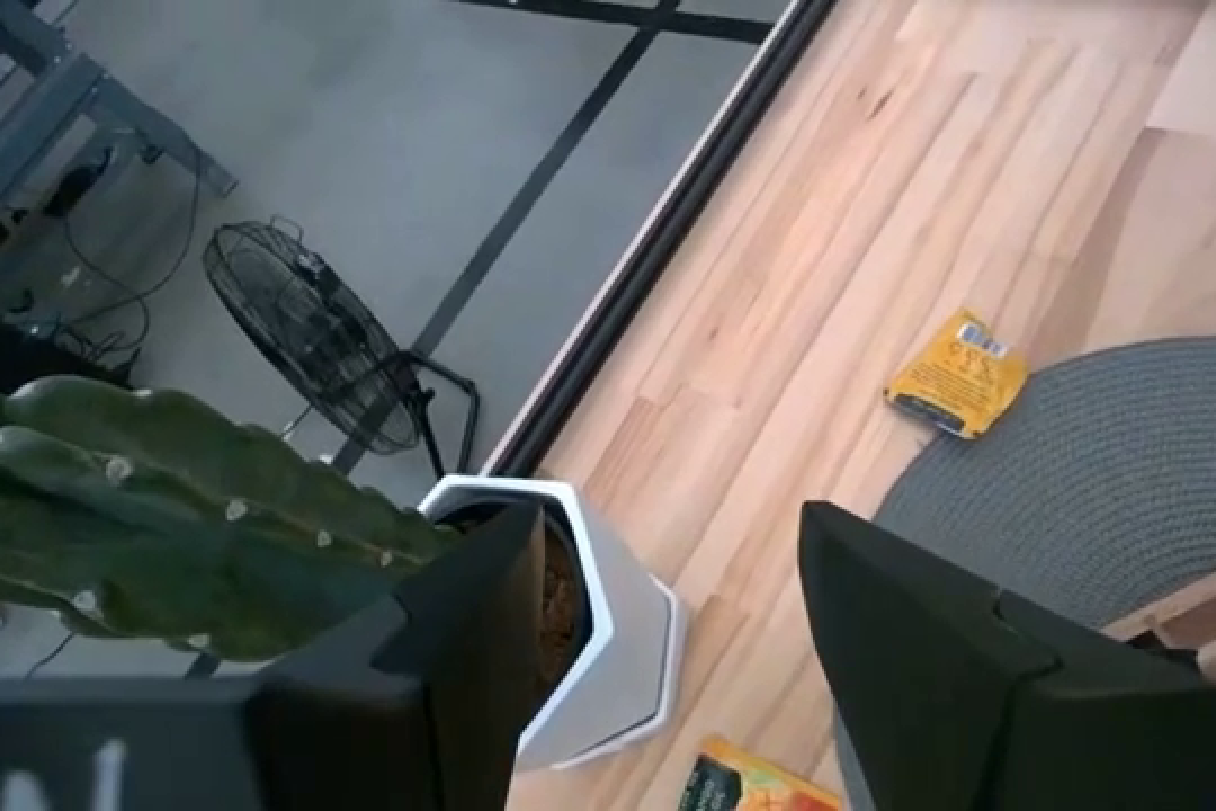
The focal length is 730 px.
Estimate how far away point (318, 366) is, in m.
1.412
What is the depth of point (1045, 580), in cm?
37.3
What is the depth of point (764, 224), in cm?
53.4
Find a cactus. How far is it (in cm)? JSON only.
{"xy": [131, 508], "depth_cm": 16.1}
